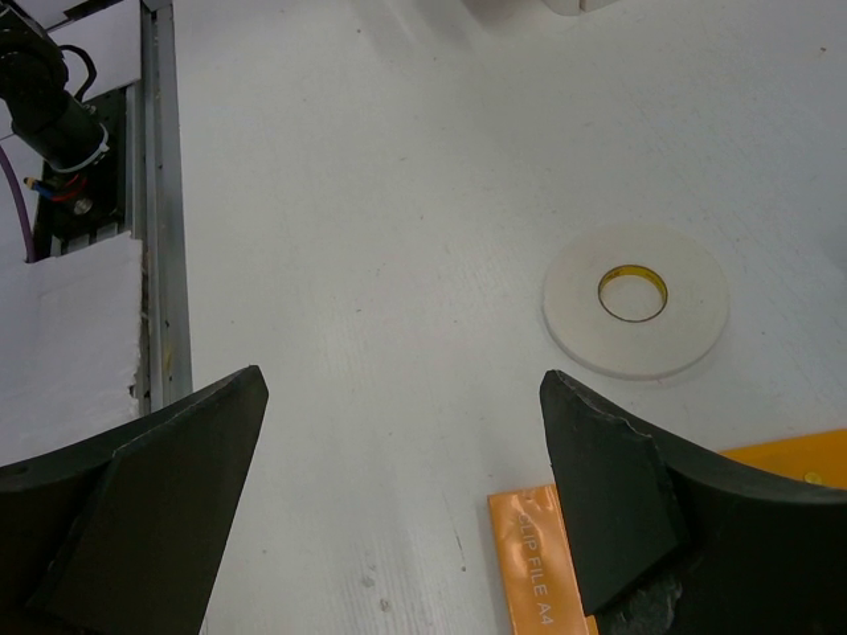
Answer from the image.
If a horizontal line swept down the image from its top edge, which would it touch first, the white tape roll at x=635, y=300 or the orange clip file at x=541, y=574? the white tape roll
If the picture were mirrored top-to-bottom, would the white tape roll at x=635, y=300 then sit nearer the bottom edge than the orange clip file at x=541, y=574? yes
